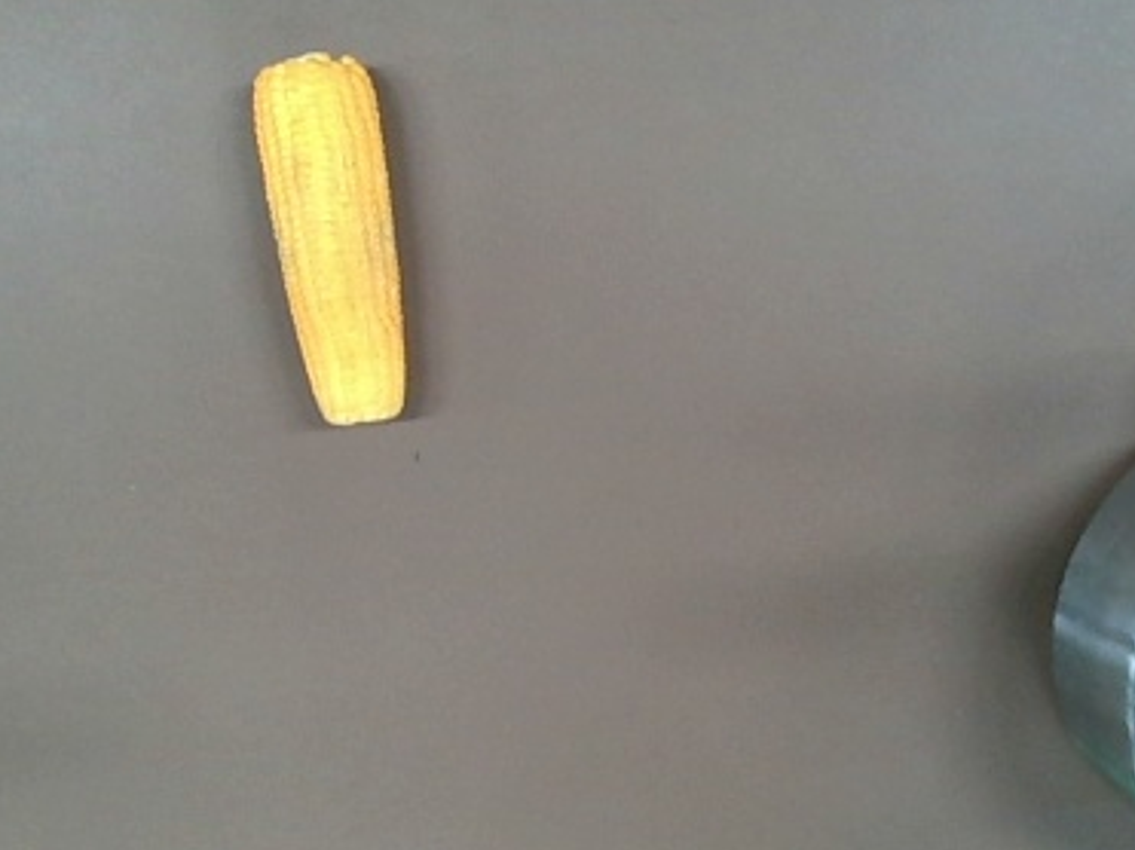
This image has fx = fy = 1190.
<question>Looking at the picture, what's the actual width of the corn seen at (319, 126) (centimetres)?</question>
<answer>About 4.7 centimeters.</answer>
<question>What depth does the camera see the corn seen at (319, 126) at (centimetres)?</question>
<answer>Somewhere near 48.1 centimeters.</answer>
